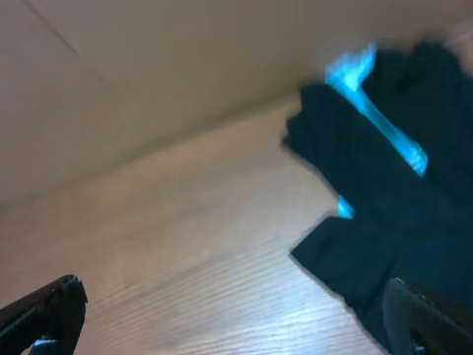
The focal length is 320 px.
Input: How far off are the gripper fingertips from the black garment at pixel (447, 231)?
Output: Roughly 17.5 in.
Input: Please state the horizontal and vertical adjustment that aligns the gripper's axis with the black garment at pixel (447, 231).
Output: 11.3 in right, then 6.9 in down.
